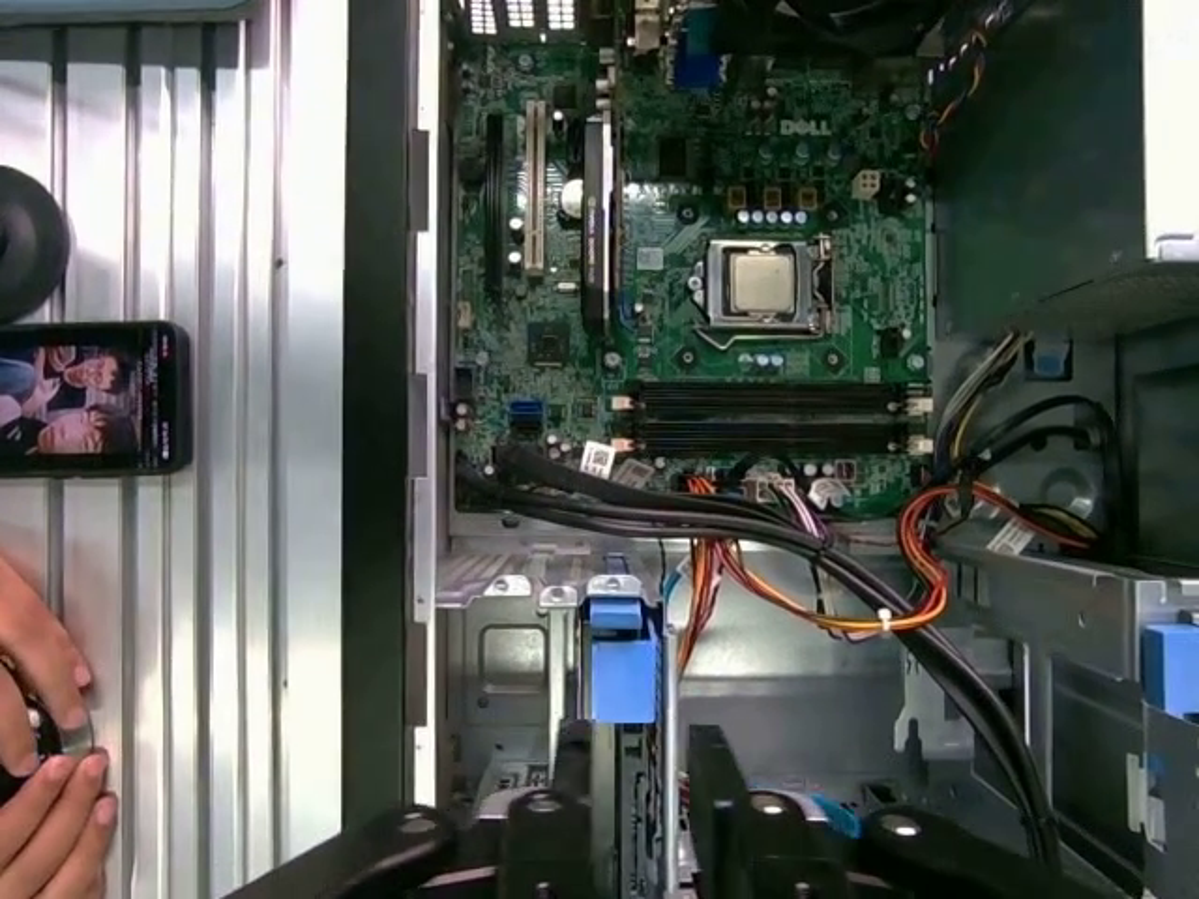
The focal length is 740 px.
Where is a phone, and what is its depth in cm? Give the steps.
Position in the image: (98, 392)
Opposite edges: (96, 323), (96, 476)
Span in pixels = 476 - 323 = 153 px
Actual span ≈ 7.9 cm
Distance = focal length · actual span / span in pixels = 740 · 7.9 / 153 = 38.2 cm
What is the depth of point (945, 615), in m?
0.360
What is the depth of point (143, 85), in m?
0.395
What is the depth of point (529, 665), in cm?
39.0
